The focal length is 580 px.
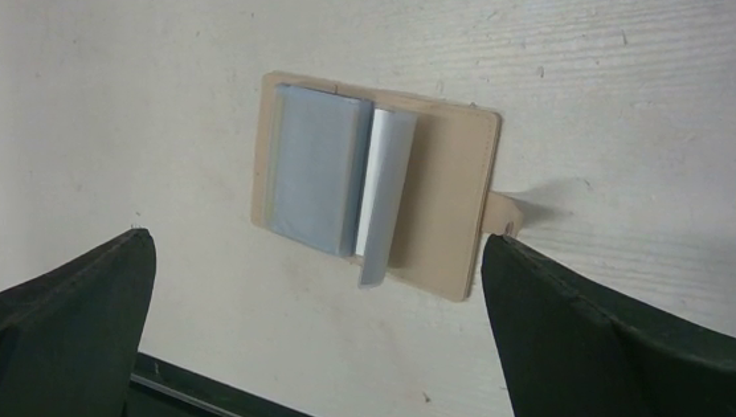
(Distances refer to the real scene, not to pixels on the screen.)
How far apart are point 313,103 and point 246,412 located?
24.0 cm

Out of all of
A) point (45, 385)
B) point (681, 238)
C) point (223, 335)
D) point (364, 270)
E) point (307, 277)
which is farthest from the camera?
point (223, 335)

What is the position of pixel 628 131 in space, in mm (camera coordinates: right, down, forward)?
(118, -35, 267)

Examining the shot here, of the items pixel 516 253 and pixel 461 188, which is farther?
pixel 461 188

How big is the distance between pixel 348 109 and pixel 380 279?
0.100 m

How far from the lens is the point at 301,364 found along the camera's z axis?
39.6cm

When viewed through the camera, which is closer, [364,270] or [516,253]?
[516,253]

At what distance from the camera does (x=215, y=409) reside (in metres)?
0.451

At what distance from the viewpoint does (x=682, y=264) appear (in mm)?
265

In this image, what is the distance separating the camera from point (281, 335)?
0.401 meters

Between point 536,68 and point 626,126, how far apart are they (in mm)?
50

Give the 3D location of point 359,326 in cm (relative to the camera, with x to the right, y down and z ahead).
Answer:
(-0.6, 7.3, 36.4)

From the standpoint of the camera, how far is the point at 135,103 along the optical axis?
0.448 meters

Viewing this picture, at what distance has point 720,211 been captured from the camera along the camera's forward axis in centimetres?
25.4

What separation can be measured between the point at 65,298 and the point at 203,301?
36.0 centimetres

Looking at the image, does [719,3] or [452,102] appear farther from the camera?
[452,102]

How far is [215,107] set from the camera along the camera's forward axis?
1.319 ft

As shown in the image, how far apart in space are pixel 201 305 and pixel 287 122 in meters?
0.173

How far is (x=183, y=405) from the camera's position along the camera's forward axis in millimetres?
472

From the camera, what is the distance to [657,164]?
0.263m

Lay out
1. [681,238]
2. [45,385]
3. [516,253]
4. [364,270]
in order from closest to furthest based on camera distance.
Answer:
1. [45,385]
2. [516,253]
3. [681,238]
4. [364,270]

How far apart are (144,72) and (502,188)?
29.6 centimetres

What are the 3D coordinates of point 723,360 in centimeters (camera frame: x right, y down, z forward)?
(4.0, 1.7, 6.9)
